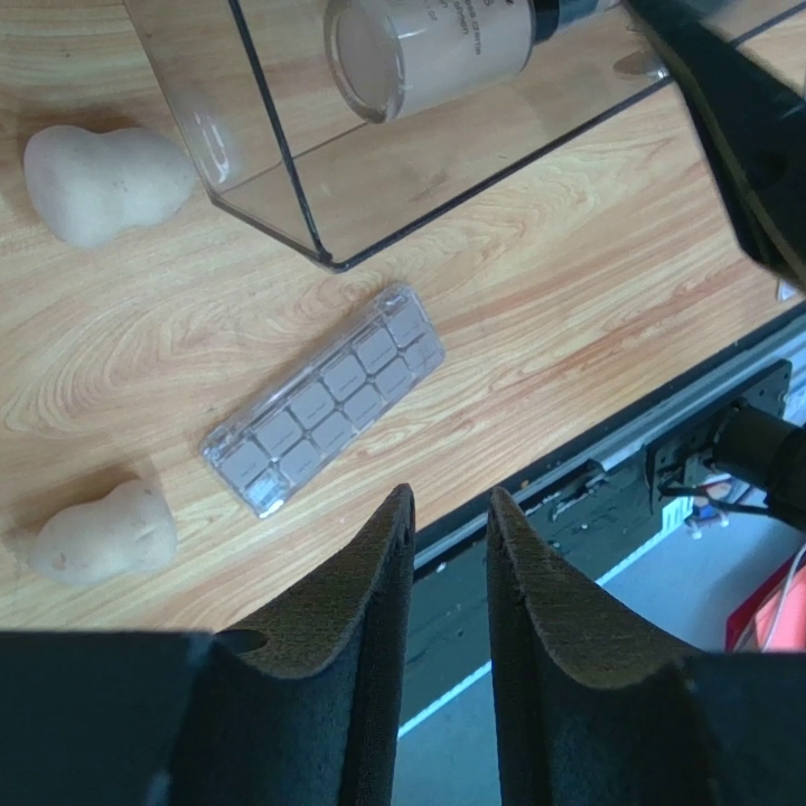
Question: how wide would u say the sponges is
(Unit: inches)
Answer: 1.4 in

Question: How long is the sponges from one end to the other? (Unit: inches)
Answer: 2.1 in

